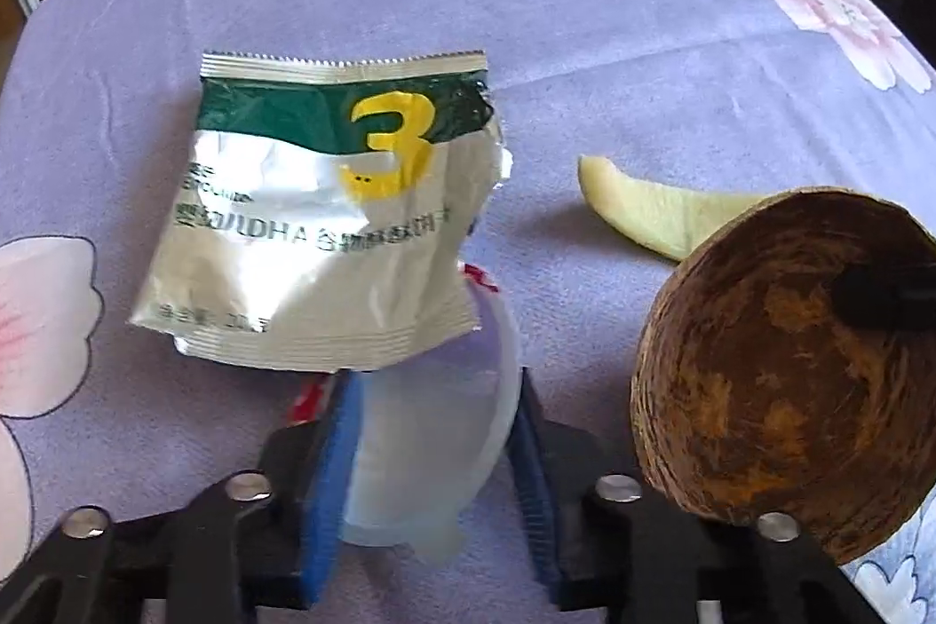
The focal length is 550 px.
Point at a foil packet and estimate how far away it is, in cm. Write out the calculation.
Location: (332, 193)
Opposite edges: (170, 212), (479, 212)
Size in the image = 479 - 170 = 309 px
Actual size: about 8.6 cm
Distance = focal length * actual size / size in the image = 550 * 8.6 / 309 = 15.3 cm
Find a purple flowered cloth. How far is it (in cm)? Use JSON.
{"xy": [662, 32], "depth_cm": 23.0}
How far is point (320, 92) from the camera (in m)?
0.175
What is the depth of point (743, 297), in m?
0.136
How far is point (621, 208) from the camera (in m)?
0.158
